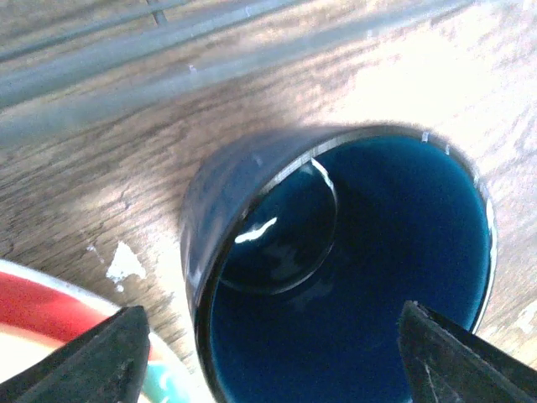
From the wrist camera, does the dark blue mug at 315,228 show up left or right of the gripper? Right.
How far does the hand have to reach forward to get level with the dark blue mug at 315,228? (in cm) 7.5 cm.
